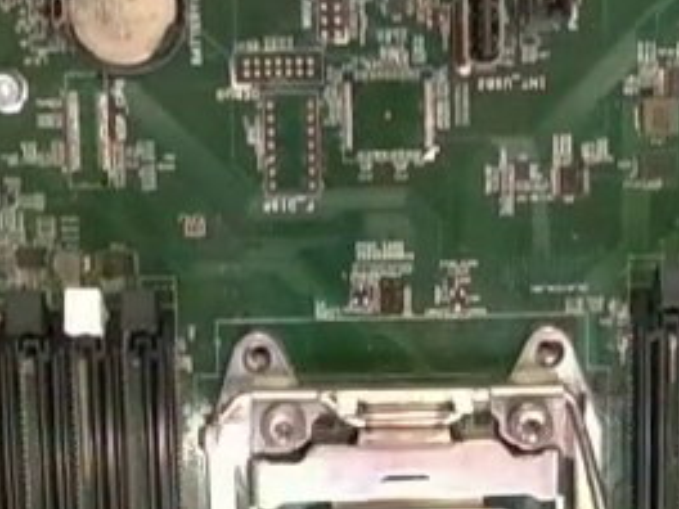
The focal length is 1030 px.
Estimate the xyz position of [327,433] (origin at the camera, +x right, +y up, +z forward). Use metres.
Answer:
(-0.002, -0.034, 0.194)

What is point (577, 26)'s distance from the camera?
0.623 feet

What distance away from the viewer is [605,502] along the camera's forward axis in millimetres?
198

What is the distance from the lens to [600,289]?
19.6 centimetres

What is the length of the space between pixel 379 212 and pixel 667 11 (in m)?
0.066

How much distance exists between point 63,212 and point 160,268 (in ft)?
0.071

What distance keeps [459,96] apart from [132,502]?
100 millimetres

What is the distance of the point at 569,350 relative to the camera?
0.641 feet

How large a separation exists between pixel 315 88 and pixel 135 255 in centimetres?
4.7

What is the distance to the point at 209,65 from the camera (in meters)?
0.191

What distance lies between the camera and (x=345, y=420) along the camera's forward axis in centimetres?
19.3

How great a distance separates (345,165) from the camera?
193 mm

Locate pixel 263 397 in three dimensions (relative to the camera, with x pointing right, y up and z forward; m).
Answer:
(-0.014, -0.027, 0.194)

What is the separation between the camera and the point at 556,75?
0.191 m

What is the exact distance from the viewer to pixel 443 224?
0.637 feet

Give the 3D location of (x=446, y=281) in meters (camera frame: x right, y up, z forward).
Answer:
(0.020, -0.005, 0.195)

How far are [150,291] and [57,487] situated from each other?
4.5 centimetres

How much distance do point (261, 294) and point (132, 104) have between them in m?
0.044
